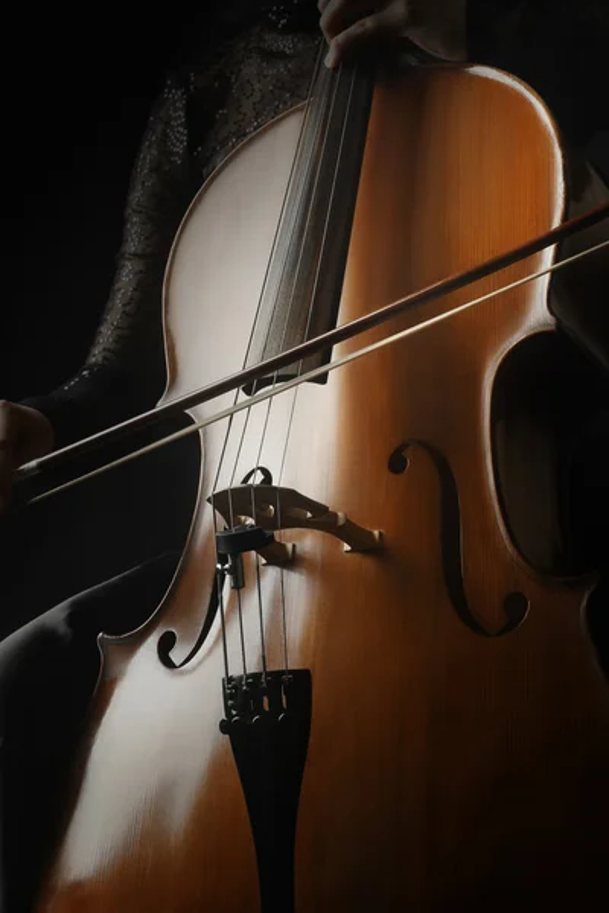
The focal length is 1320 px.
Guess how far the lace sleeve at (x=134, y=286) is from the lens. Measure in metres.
1.43m
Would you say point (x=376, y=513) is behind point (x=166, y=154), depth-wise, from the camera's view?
nope
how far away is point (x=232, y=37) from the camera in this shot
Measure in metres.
1.52m
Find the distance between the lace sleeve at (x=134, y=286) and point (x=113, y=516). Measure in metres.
0.27m
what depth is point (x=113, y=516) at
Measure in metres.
1.51m
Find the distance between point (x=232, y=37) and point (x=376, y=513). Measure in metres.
0.80m
